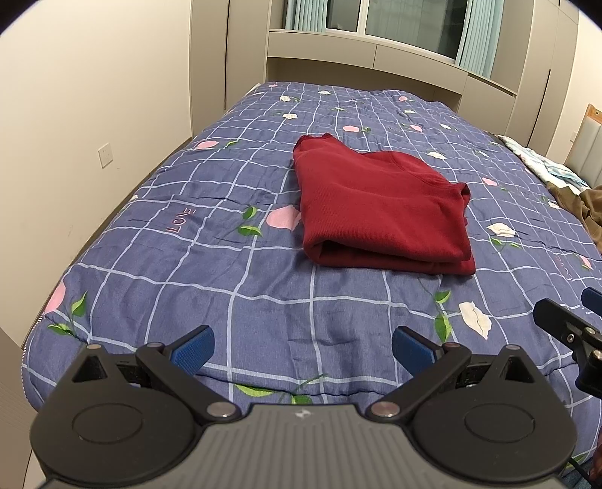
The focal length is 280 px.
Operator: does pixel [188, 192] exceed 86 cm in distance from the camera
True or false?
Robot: false
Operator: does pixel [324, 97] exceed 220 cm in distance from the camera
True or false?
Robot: false
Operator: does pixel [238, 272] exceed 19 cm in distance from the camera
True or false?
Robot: true
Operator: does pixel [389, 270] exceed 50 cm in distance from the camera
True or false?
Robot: false
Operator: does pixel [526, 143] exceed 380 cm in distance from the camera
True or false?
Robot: false
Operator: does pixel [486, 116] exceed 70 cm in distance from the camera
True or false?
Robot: true
